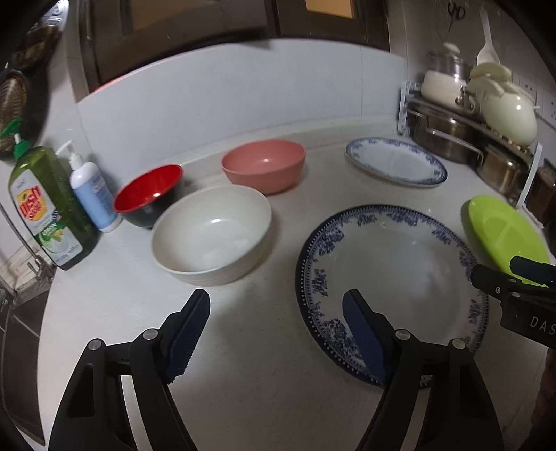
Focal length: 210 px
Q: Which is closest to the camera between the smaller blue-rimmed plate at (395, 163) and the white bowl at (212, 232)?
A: white bowl
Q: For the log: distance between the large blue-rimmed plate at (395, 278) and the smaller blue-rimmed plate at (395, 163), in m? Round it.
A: 0.27
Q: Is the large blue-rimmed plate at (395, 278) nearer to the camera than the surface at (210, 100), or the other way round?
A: large blue-rimmed plate at (395, 278)
